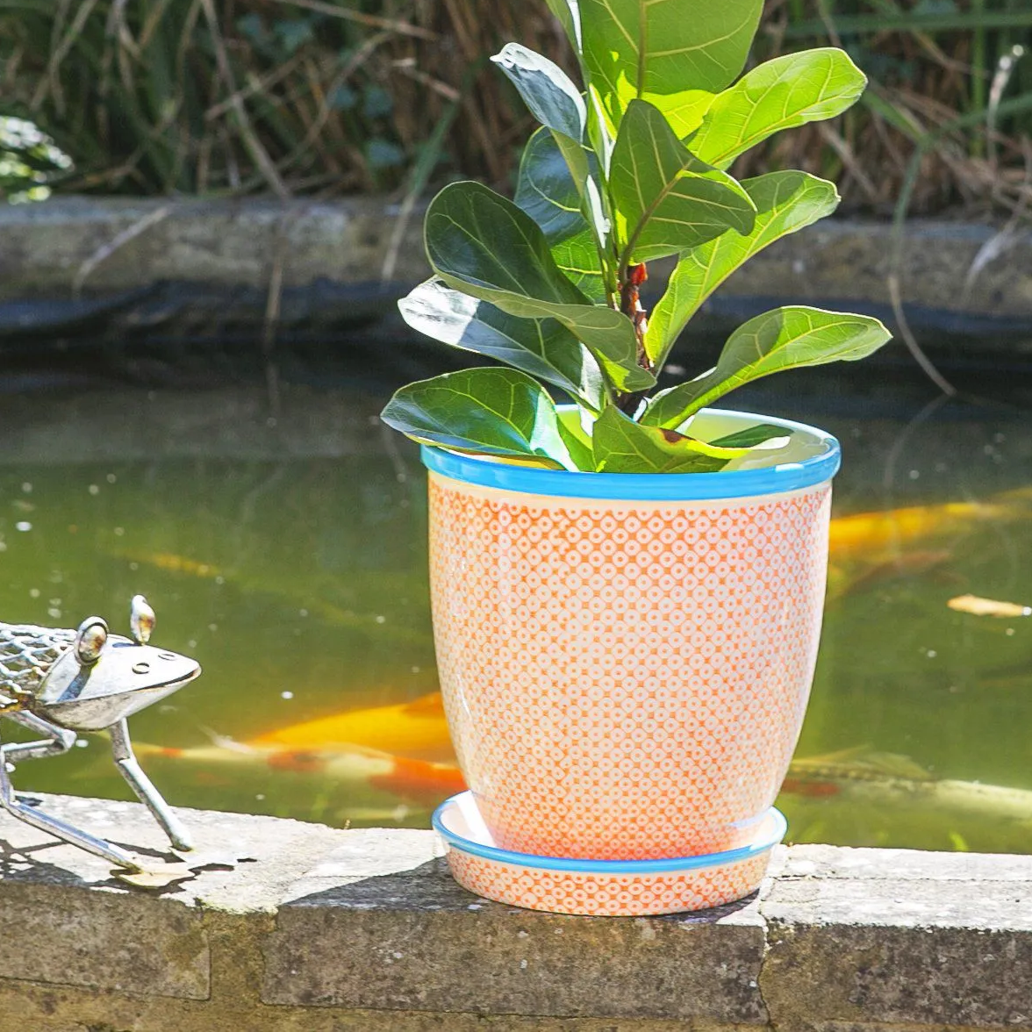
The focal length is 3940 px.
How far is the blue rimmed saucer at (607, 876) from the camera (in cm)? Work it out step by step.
Opposite edges: (432, 823), (781, 841)
True size ~ 16.0 cm
Size in pixels = sqrt((781 - 432)**2 + (841 - 823)**2) = 349 px
Distance from the camera = focal length * true size / size in pixels = 3940 * 16.0 / 349 = 180.6 cm
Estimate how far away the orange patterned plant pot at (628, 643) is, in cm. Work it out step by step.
Opposite edges: (434, 640), (819, 640)
True size ~ 17.5 cm
Size in pixels = 819 - 434 = 385 px
Distance from the camera = focal length * true size / size in pixels = 3940 * 17.5 / 385 = 179.1 cm
